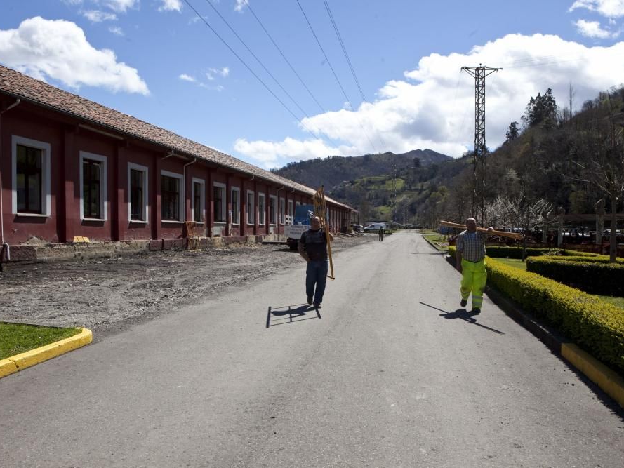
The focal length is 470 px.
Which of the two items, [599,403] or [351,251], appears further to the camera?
[351,251]

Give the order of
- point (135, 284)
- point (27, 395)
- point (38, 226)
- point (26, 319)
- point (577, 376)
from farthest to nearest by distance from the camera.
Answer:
point (38, 226), point (135, 284), point (26, 319), point (577, 376), point (27, 395)

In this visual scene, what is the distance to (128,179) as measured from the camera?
1966 cm

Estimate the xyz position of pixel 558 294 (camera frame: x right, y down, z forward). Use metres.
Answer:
(3.83, 0.94, 7.39)

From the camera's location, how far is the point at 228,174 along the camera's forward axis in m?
29.8

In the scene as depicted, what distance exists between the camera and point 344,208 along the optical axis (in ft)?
217

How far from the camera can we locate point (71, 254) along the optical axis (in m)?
15.6

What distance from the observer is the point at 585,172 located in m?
19.2

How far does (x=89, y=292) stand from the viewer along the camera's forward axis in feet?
34.1

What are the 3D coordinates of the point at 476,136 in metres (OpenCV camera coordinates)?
(10.45, -6.18, 30.09)

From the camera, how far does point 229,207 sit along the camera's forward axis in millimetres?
29676

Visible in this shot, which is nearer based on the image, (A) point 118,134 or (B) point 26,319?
(B) point 26,319

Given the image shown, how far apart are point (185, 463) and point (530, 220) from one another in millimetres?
31980

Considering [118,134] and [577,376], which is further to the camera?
[118,134]

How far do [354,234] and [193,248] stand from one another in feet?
160

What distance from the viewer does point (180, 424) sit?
12.3 feet

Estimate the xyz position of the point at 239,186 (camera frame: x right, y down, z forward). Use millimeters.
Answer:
(-4895, -3198, 31740)

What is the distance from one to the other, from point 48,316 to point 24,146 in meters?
8.97

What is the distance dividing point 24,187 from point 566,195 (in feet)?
254

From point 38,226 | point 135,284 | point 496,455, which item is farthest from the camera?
point 38,226

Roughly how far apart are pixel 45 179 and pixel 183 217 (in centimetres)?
924

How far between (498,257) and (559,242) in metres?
8.00

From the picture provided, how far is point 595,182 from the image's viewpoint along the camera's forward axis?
53.2 feet
